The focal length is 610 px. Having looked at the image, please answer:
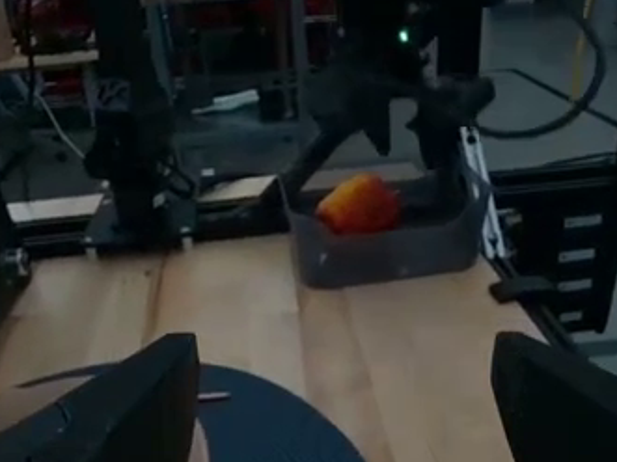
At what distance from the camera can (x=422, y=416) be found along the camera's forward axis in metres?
0.424

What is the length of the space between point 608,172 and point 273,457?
1.871 ft

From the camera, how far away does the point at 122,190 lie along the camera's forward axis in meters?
0.680

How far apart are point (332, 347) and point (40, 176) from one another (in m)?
2.830

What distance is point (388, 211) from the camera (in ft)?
2.001

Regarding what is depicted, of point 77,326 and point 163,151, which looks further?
point 163,151

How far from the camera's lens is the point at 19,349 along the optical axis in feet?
1.729

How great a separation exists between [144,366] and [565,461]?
6.2 cm

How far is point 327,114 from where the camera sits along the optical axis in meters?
0.552

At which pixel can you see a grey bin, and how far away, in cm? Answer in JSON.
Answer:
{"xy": [386, 252], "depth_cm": 57.7}

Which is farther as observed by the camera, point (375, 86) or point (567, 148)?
point (567, 148)

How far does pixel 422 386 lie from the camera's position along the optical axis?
17.76 inches

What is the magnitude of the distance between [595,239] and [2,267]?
662 millimetres

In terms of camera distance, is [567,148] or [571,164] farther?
[567,148]

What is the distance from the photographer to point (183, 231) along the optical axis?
0.677m

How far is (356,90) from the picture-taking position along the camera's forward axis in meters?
0.528

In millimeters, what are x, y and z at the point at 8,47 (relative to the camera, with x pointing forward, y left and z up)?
(2513, 1244, 759)

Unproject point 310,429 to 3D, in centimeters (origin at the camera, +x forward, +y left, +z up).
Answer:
(41.4, -0.1, -13.8)
